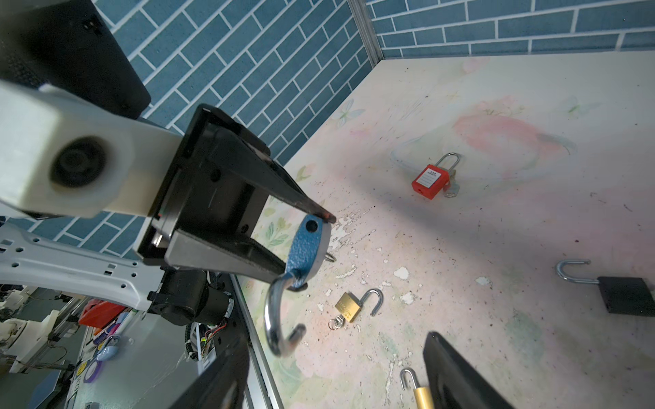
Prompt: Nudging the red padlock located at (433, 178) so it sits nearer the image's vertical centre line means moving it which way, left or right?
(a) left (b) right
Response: a

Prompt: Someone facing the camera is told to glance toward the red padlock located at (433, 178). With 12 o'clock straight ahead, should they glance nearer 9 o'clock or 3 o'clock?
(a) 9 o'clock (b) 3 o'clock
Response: a

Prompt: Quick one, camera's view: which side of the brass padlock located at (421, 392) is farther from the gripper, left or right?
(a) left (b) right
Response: b

